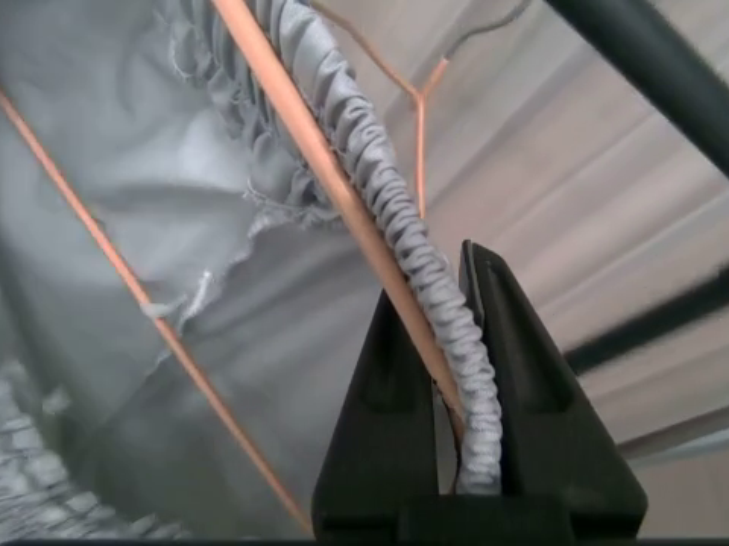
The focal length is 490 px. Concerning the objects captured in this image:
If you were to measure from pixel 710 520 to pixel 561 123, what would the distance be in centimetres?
98.8

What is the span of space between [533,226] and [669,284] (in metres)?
0.326

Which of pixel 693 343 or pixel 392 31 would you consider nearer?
pixel 392 31

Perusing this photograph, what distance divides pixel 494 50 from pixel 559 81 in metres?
0.119

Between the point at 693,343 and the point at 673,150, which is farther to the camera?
the point at 693,343

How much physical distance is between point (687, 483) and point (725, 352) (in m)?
0.341

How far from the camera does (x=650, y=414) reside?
4.507 feet

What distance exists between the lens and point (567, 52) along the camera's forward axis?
29.78 inches

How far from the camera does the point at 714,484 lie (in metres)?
1.107

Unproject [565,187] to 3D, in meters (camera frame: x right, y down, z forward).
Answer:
(0.388, -0.166, 0.926)

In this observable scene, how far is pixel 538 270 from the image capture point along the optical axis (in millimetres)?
1091

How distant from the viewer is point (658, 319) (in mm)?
302

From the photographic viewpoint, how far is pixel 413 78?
2.814ft

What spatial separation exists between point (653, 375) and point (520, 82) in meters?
0.903

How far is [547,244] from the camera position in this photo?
1.031m

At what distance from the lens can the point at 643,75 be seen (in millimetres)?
188

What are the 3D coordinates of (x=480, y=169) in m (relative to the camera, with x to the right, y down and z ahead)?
(0.226, -0.202, 0.946)

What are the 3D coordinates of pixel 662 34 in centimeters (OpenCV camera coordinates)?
(11.4, -9.2, 17.9)

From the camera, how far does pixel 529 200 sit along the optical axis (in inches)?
38.10

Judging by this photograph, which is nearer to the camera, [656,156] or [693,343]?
[656,156]

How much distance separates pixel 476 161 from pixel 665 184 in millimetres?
352
